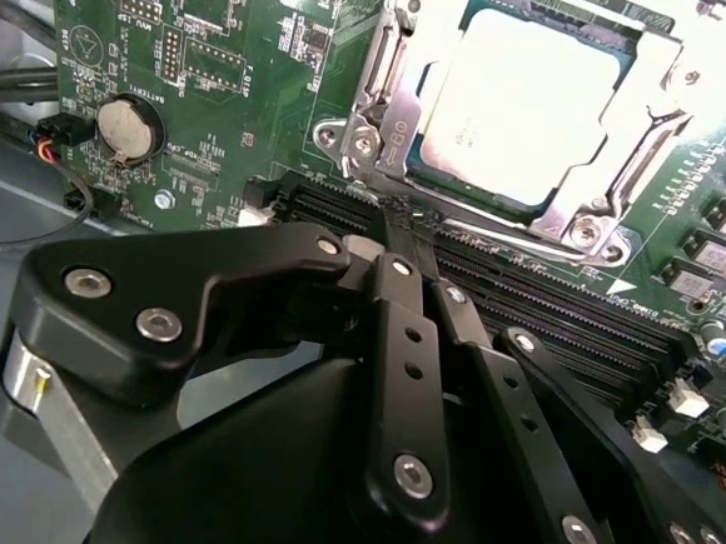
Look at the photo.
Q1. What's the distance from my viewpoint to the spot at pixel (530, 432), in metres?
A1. about 0.081 metres

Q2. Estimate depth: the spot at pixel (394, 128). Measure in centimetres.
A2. about 14.0 centimetres

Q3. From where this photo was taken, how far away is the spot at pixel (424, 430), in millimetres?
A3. about 70 millimetres

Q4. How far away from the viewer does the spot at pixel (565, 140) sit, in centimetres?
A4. about 13.0 centimetres

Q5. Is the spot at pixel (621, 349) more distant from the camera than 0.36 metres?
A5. no

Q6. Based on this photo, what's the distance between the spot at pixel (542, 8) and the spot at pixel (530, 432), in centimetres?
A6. about 9.8 centimetres

